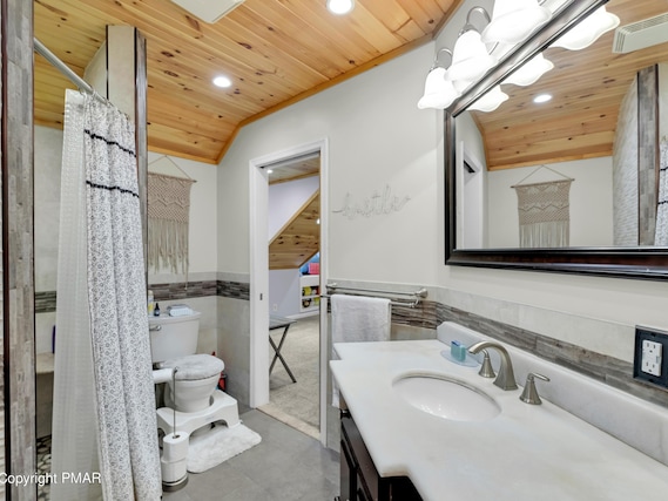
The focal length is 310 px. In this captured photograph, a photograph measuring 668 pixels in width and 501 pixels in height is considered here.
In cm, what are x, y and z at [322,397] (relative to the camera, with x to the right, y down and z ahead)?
(-8, 98, 204)

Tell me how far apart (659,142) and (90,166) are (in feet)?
5.85

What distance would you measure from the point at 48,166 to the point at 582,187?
295 centimetres

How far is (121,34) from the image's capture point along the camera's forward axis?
153 centimetres

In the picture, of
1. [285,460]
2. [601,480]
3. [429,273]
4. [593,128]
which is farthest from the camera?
[285,460]

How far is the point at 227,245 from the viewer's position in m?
2.77

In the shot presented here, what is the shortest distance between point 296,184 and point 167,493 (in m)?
3.19

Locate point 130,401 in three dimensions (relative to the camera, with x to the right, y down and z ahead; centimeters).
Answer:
(-89, 66, 132)

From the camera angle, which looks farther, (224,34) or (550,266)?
(224,34)

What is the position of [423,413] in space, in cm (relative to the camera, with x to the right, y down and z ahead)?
(24, 44, 83)

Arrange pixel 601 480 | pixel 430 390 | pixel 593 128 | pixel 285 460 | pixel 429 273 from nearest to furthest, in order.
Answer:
pixel 601 480 < pixel 593 128 < pixel 430 390 < pixel 429 273 < pixel 285 460

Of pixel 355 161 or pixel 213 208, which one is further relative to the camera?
pixel 213 208

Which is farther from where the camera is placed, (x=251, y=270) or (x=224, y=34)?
(x=251, y=270)

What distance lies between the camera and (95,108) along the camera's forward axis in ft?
4.05

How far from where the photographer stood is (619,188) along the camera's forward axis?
80 cm

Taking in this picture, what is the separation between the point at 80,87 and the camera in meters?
1.18

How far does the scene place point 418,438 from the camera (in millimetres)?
718

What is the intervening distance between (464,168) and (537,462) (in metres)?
1.11

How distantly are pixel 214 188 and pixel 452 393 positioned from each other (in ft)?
8.56

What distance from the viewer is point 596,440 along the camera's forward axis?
723 millimetres

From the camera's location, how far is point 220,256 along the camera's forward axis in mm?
2852

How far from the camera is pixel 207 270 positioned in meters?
2.83

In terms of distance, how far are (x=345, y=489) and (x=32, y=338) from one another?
1.09 m
